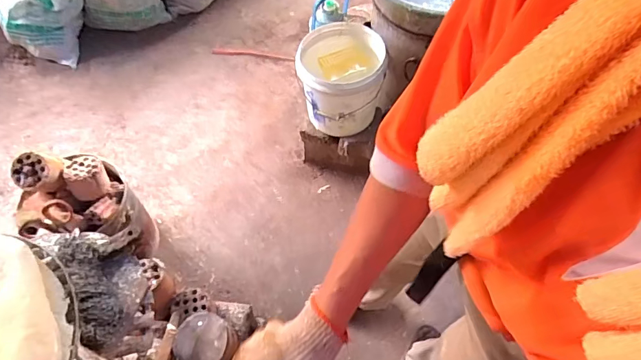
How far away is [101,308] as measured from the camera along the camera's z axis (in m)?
0.665

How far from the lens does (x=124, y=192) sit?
117.8 cm

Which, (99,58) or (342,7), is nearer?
(342,7)

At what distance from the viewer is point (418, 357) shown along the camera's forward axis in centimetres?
113.7

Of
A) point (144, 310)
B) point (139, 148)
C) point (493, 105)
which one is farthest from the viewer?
point (139, 148)

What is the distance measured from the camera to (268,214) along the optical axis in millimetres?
1497

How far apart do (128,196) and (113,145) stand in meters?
0.573

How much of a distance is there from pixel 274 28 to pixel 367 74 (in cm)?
98.2

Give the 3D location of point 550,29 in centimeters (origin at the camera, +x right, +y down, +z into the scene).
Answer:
(10.8, -7.1, 19.4)

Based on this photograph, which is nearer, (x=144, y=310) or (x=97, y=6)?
(x=144, y=310)

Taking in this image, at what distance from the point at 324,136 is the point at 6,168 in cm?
121.3

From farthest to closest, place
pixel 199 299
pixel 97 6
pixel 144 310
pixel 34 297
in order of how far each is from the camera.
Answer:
pixel 97 6 → pixel 199 299 → pixel 144 310 → pixel 34 297

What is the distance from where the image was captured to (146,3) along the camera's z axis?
1.868 meters

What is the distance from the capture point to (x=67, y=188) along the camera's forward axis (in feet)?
3.775

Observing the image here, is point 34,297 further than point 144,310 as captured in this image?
No

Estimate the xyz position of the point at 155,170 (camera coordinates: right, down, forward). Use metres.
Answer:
(-0.621, -0.038, 1.564)

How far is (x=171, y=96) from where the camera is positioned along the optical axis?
1.784 metres

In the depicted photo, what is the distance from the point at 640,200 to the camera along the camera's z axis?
0.654 feet

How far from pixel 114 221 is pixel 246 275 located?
1.505 feet

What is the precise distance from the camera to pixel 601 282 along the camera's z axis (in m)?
0.219

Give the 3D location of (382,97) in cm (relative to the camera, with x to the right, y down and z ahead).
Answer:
(21.5, -28.3, 143.0)

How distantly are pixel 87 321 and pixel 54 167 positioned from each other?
0.600 meters

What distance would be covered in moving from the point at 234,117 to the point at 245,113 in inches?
2.01
